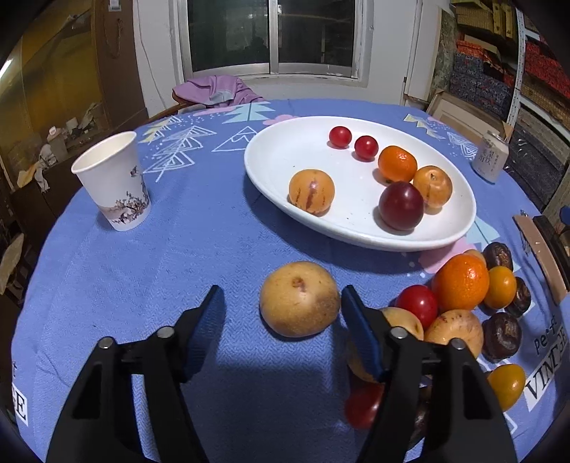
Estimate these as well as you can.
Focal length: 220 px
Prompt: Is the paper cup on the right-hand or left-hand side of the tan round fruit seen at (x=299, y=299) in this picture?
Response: Left.

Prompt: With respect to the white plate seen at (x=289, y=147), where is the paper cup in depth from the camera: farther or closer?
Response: Closer.

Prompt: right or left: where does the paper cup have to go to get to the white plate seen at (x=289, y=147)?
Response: Right.

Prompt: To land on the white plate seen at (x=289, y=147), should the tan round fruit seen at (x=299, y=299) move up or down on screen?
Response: Up.

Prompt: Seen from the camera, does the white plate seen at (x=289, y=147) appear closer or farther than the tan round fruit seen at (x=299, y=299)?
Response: Farther.

